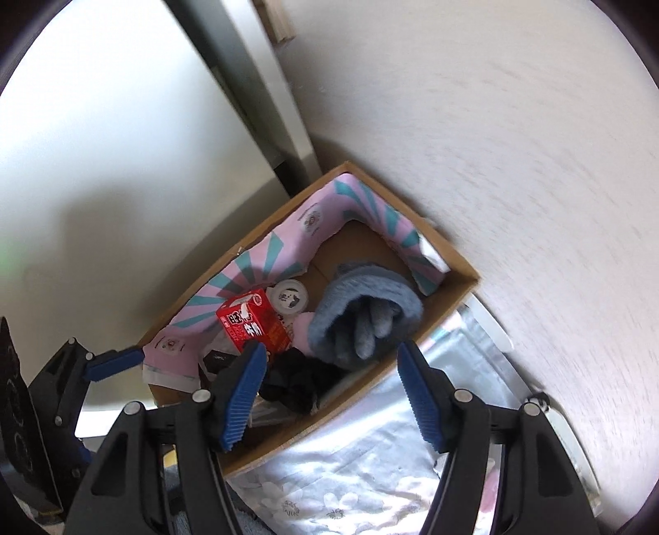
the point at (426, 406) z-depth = 2.9 inches
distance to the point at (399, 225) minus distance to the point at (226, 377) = 5.3 inches
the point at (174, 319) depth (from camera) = 8.5 inches
